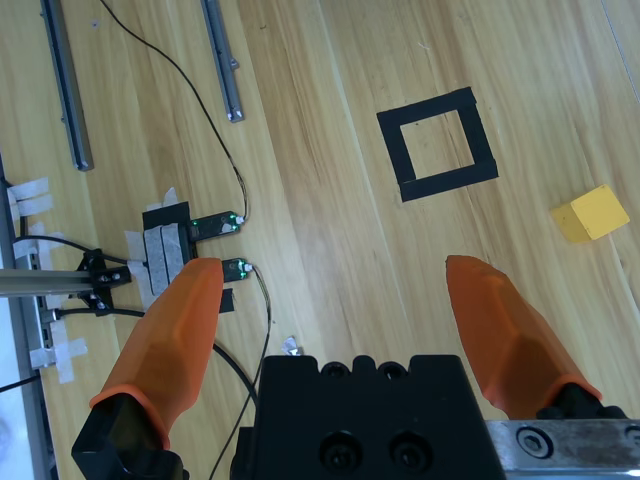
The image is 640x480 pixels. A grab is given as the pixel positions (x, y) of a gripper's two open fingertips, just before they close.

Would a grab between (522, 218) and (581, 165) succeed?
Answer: No

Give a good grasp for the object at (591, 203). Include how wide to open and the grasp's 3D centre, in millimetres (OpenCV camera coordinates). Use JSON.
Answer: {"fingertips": [[570, 249], [578, 183]], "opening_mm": 66, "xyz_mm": [252, -32, 384]}

